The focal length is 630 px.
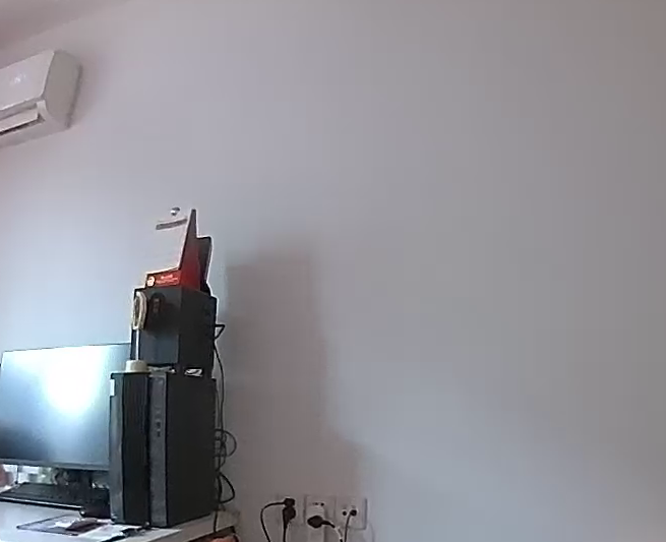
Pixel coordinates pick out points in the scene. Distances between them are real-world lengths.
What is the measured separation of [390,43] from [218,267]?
34.11 inches

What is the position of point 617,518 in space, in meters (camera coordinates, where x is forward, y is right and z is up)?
(1.359, 0.711, -0.595)

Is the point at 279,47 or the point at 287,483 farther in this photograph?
the point at 279,47

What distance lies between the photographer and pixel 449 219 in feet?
5.520

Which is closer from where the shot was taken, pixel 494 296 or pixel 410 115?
pixel 494 296

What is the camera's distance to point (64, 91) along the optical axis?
2172mm

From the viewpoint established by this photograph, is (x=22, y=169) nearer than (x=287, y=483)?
No

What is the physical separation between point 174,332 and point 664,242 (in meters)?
1.281

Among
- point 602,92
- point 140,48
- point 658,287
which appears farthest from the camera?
point 140,48

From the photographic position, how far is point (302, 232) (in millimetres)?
1788

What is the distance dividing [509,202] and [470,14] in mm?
672

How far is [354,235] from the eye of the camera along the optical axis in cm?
174.2

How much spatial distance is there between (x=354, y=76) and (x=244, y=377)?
0.960 m

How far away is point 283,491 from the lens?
1.606 m

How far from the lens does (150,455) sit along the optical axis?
1383mm

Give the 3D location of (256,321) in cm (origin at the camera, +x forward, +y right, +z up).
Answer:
(175.2, -21.3, -13.7)

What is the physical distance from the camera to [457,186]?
170.3 cm

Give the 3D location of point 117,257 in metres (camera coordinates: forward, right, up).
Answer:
(1.958, -0.694, 0.071)

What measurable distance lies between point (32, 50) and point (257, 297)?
168.5 centimetres

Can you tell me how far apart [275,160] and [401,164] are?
0.380 m

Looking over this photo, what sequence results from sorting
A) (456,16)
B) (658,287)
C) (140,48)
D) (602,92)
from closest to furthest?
(658,287) < (602,92) < (456,16) < (140,48)

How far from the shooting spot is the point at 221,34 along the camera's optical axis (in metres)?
2.091

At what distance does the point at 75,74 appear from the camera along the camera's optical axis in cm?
223.0
